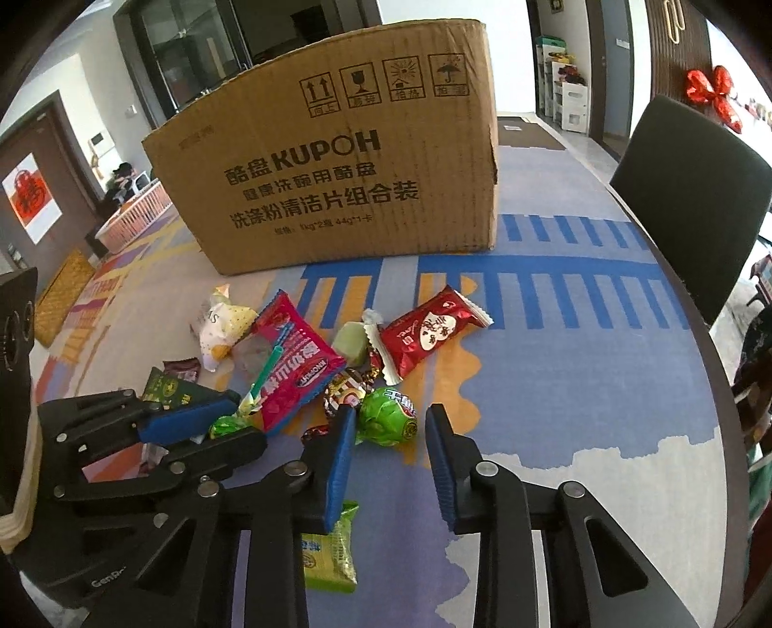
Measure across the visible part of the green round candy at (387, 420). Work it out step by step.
Actual span ≈ 2.5 cm
Endpoints: (387, 446), (389, 388)
Apparent span = √((389 − 387)² + (446 − 388)²) = 58 px
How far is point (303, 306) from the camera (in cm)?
19.6
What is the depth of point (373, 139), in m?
0.133
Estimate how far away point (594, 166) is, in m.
1.743
